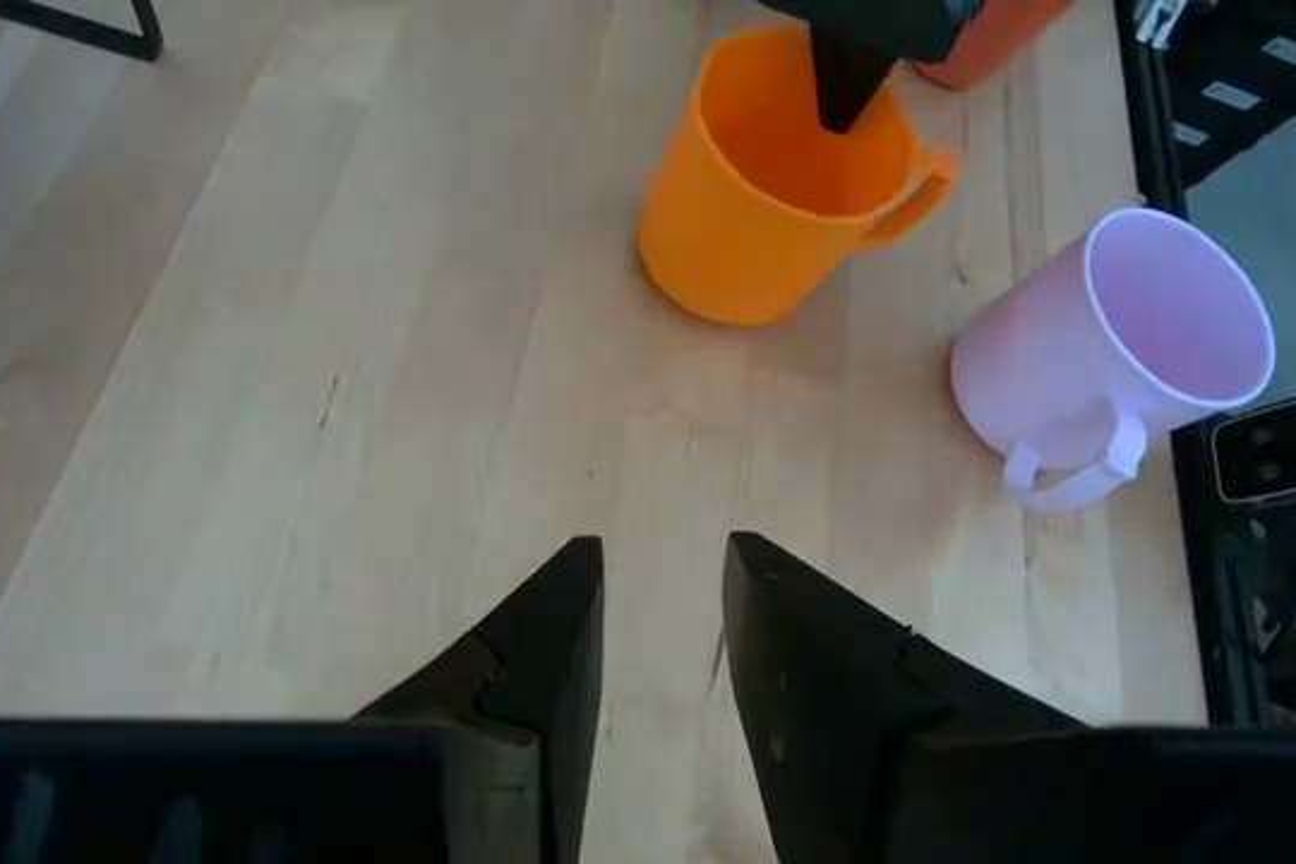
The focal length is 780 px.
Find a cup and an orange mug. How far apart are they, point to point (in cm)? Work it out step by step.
Cup: pixel (1062, 337), depth ≈ 30.3 cm
Orange mug: pixel (781, 207), depth ≈ 26.8 cm
Difference across the image ≈ 12.6 cm
Depth difference = 30.3 - 26.8 = 3.5 cm
Distance = sqrt(difference across the image^2 + depth difference^2) = sqrt(12.6^2 + 3.5^2) = 13.1 cm
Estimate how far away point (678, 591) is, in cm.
30.7
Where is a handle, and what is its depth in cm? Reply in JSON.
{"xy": [1110, 471], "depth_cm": 28.4}
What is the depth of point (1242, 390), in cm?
29.4
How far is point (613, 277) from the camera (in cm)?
35.3
